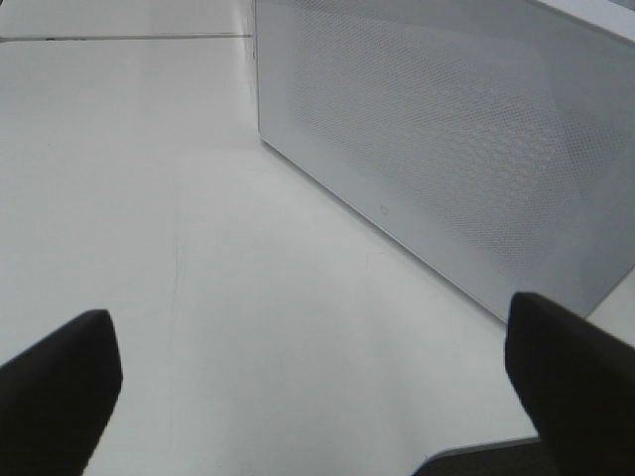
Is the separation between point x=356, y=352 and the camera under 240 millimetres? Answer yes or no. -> No
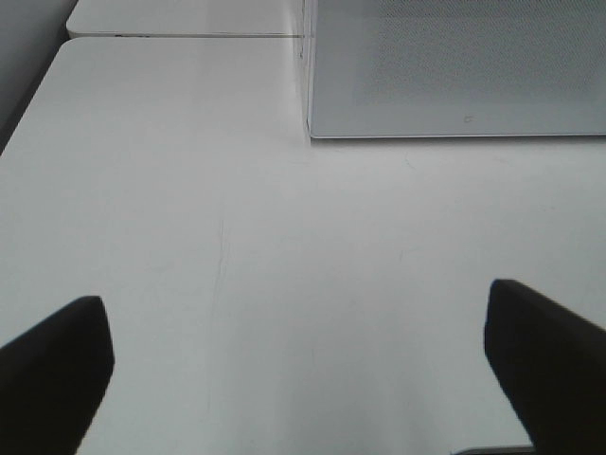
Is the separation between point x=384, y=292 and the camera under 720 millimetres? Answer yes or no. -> Yes
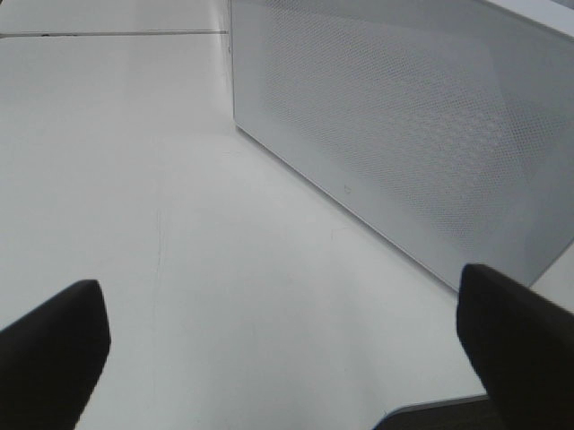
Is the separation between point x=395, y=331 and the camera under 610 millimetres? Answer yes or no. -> Yes
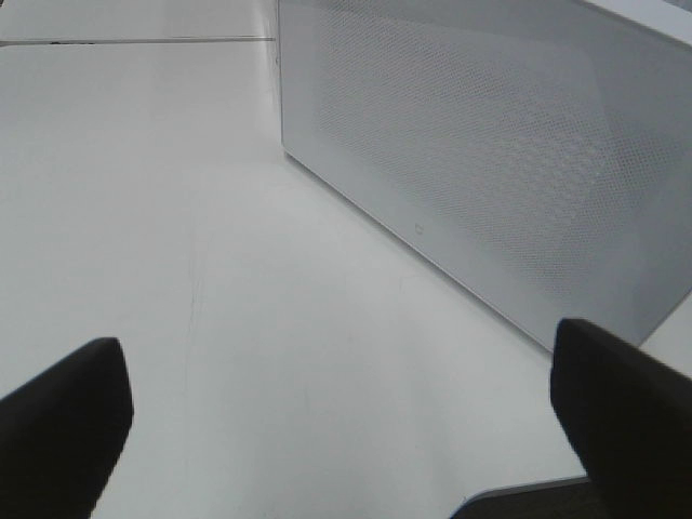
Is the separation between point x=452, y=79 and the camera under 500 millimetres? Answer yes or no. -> Yes
